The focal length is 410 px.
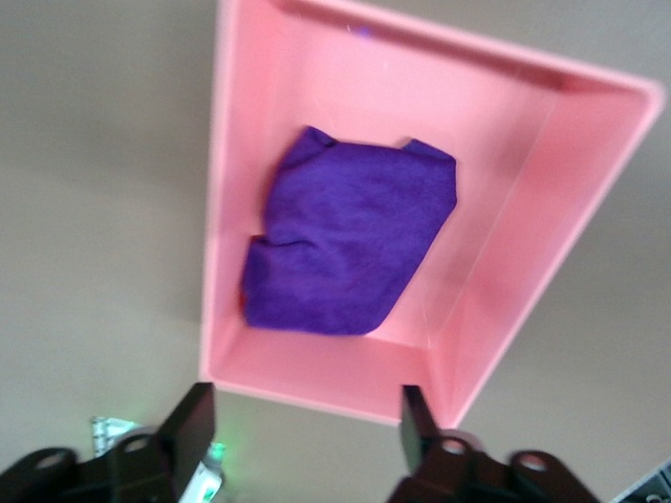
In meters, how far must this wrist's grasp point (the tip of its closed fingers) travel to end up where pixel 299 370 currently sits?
0.255

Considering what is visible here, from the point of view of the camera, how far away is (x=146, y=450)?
0.108 m

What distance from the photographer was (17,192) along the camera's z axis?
39.3cm

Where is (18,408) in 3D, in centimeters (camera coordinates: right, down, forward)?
(-46.8, 22.7, 58.9)

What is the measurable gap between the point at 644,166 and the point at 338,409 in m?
0.342

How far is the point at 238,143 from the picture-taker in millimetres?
286

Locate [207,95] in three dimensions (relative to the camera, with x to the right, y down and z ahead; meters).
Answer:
(-0.108, -0.130, 0.332)

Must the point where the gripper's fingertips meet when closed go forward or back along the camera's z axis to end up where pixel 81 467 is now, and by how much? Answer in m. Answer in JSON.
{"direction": "back", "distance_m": 0.057}

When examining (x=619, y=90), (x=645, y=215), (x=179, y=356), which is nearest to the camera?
(x=619, y=90)

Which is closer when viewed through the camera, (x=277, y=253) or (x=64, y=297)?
(x=277, y=253)

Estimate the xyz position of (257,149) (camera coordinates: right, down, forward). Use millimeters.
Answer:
(-67, -86, 336)

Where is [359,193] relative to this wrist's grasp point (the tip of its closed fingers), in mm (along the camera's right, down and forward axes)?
(29, -111, 184)

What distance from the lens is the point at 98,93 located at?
0.336 m

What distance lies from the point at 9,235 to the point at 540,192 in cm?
51.4

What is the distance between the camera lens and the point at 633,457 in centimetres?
54.1

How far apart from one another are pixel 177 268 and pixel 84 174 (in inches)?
4.91

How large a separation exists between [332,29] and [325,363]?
1.008ft

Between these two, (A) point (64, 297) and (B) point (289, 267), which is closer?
(B) point (289, 267)

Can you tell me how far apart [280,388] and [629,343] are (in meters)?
0.377

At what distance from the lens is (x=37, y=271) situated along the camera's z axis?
1.465 feet

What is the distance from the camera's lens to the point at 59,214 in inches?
15.88

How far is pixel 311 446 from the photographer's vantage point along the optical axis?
1.926ft

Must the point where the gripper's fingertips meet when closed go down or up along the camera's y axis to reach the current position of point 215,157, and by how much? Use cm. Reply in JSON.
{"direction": "up", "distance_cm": 12.1}

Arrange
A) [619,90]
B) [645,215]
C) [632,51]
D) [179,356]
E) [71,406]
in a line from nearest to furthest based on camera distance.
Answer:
[619,90] < [632,51] < [645,215] < [179,356] < [71,406]

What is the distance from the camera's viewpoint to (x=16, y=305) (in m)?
0.477

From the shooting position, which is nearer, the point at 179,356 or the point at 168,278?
the point at 168,278

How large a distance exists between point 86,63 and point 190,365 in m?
0.350
